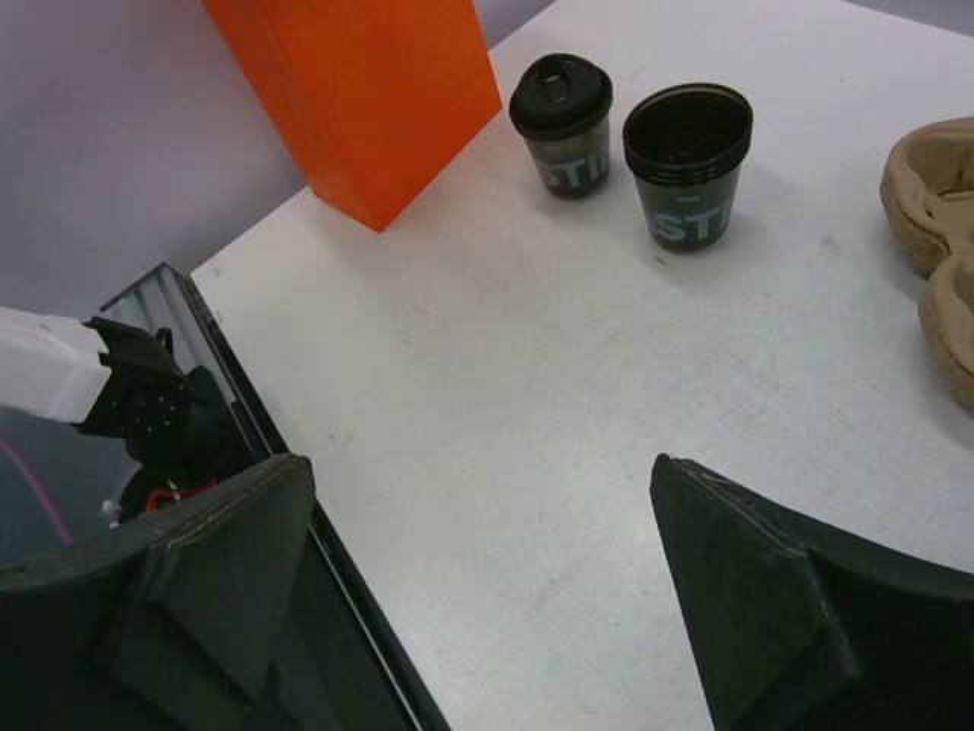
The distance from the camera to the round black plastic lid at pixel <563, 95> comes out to 490 mm.
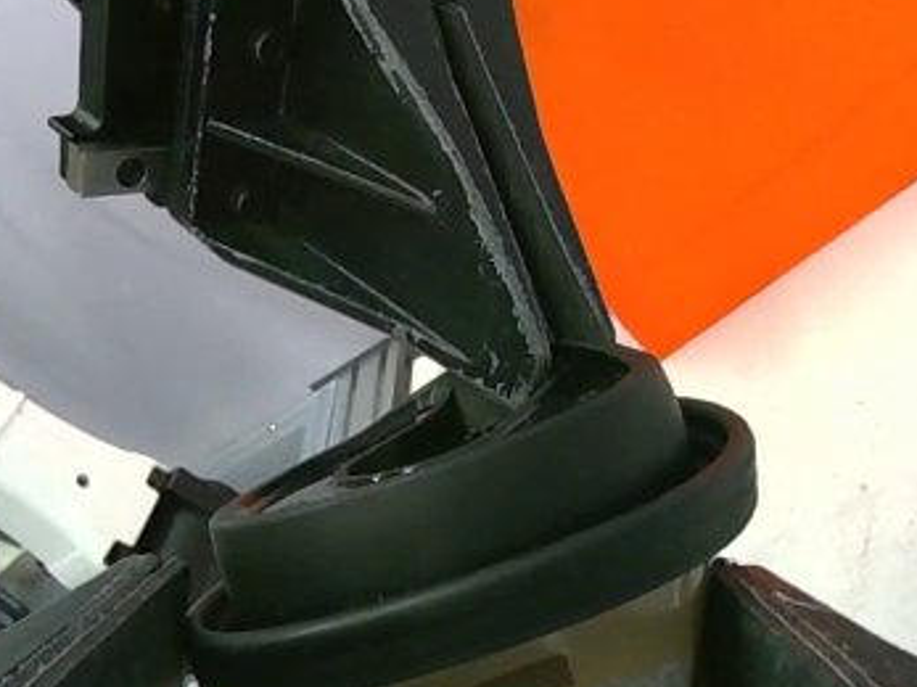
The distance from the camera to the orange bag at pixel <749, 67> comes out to 488 mm.
